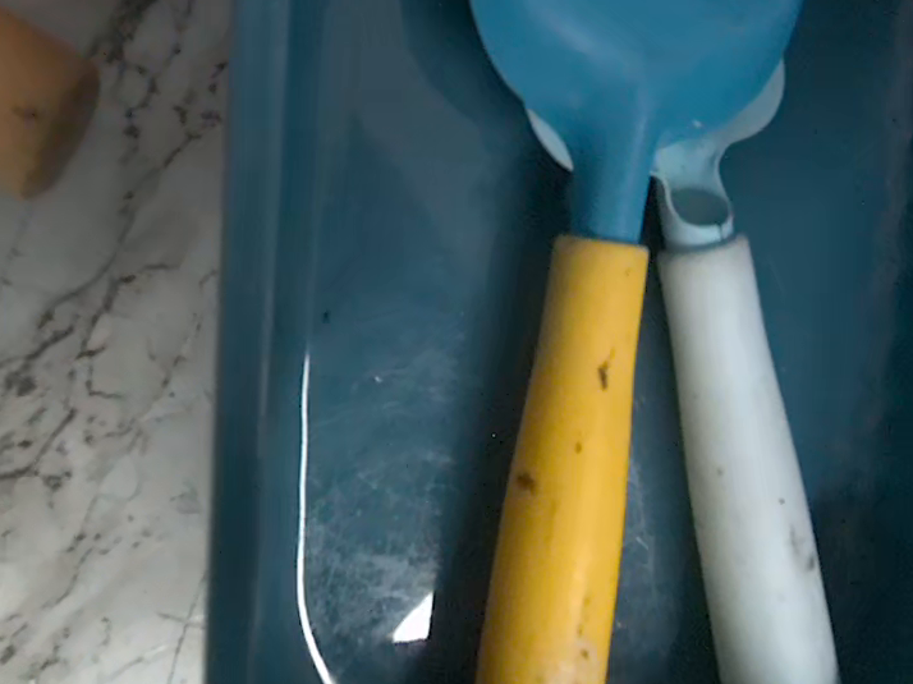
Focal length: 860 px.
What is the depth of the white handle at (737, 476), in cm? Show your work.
Actual span ≈ 2.1 cm
Opposite edges: (688, 485), (798, 467)
Span in the image = √((798 - 688)² + (485 - 467)²) = 111 px
Depth = focal length · actual span / span in the image = 860 · 2.1 / 111 = 16.3 cm
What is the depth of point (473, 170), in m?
0.159
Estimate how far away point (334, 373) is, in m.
0.155
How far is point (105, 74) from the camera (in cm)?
14.0
